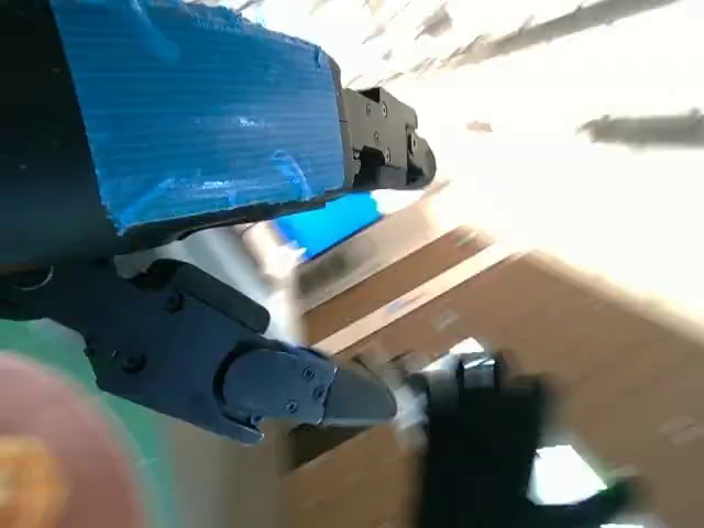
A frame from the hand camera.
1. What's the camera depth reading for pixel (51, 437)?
282 mm, roughly.
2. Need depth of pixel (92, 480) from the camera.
Approximately 288 mm.
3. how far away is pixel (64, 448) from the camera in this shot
284 mm, roughly.
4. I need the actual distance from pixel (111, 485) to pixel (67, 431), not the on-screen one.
roughly 47 mm
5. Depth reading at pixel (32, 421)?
Roughly 277 mm.
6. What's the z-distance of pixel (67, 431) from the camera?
I'd estimate 288 mm.
